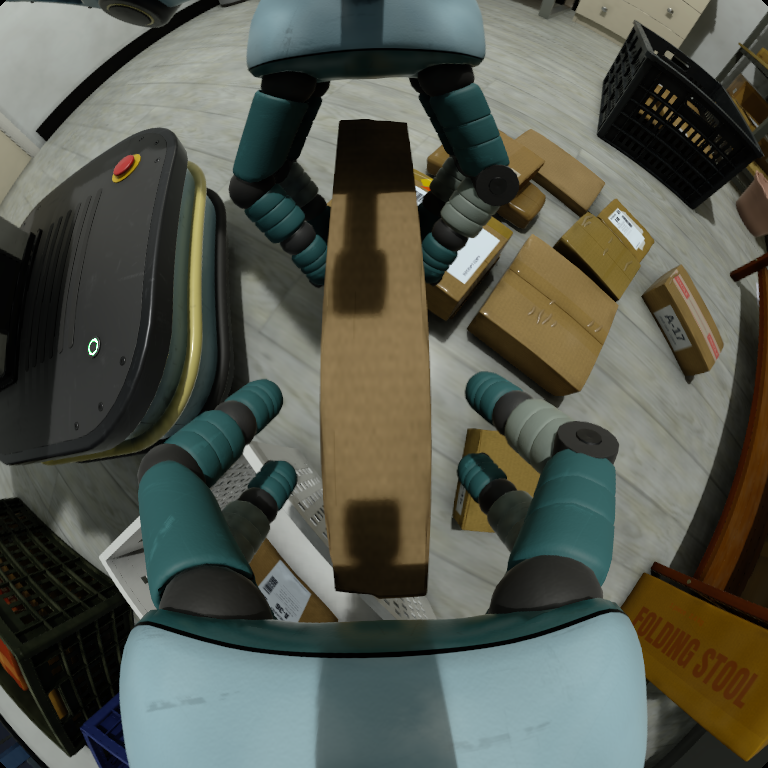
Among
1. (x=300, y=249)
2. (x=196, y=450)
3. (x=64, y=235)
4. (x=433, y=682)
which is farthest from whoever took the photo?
(x=64, y=235)

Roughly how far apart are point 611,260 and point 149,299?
0.611 meters

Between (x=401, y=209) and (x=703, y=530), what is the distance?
2.819 feet

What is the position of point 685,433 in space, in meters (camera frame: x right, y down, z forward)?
(0.602, 0.099, 0.445)

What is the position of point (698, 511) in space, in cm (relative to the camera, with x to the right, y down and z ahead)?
(67.3, 27.3, 42.2)

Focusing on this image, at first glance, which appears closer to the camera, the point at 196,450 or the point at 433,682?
the point at 433,682

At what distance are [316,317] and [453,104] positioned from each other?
41.8cm

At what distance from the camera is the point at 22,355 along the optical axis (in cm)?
22.2

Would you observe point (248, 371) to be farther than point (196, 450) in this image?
Yes

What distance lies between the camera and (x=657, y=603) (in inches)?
12.91

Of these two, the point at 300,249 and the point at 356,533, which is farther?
the point at 300,249

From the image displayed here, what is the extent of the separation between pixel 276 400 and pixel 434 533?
40.1cm

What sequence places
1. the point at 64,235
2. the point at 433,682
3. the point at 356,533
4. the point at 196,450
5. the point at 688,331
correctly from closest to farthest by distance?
the point at 433,682
the point at 196,450
the point at 356,533
the point at 64,235
the point at 688,331

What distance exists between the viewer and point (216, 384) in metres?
0.365

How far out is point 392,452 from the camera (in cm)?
10.3

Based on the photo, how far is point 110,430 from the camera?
213mm

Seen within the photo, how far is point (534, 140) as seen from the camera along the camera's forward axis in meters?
0.498

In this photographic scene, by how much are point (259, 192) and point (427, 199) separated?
8.3 centimetres

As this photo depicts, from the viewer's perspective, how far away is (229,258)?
49.2 centimetres

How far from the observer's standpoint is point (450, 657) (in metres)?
0.025

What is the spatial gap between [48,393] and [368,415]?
37.3 centimetres

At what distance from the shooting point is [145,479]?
57 mm

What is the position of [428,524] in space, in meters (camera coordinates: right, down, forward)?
(0.015, 0.047, 0.102)
